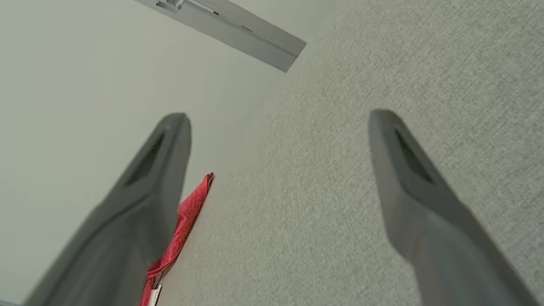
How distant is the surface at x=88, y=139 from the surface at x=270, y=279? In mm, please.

about 682 mm

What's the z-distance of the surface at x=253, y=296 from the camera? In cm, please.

about 34 cm

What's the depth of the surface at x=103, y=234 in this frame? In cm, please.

about 8 cm

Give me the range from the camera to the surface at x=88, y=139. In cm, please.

about 90 cm

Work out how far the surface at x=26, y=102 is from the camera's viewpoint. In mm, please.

about 827 mm

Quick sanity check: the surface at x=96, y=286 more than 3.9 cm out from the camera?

yes

